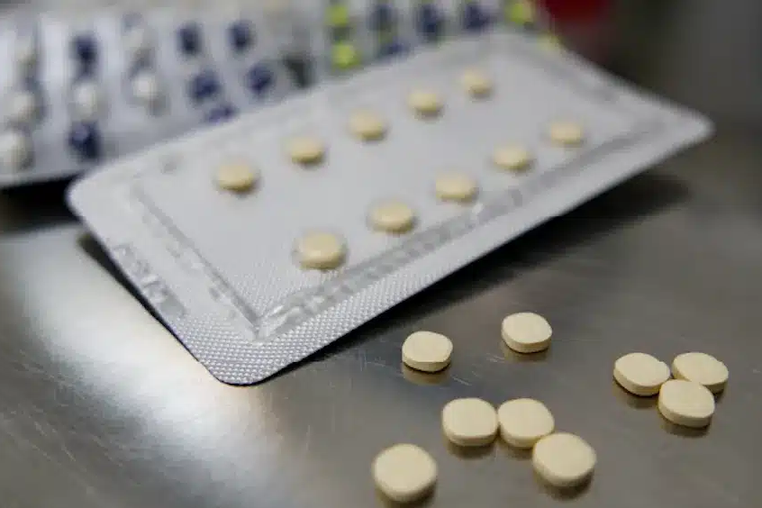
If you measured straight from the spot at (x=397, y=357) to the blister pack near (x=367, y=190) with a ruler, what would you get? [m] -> 0.028
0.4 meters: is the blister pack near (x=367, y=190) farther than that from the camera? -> no
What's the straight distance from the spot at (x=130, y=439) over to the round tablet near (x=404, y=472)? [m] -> 0.032
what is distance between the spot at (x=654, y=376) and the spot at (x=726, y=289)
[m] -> 0.023
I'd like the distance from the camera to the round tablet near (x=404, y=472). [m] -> 0.143
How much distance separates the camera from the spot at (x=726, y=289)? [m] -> 0.168
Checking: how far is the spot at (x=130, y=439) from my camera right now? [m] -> 0.149
